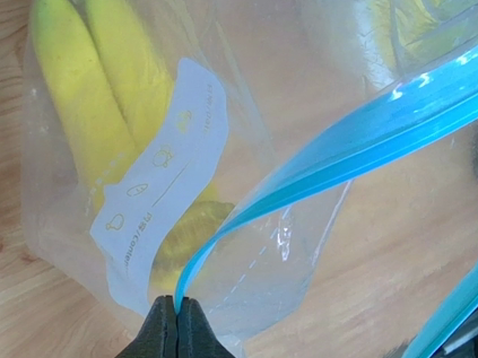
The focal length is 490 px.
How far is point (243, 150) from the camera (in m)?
0.363
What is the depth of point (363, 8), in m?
0.358
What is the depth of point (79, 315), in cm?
35.1
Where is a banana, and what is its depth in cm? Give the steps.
Pixel: (105, 151)
Edges: (54, 105), (108, 81)
Size in the image = sqrt((108 - 54)**2 + (105 - 81)**2) = 59 px
Physical size ~ 3.5 cm
Depth = focal length * physical size / size in the image = 490 * 3.5 / 59 = 29.1 cm
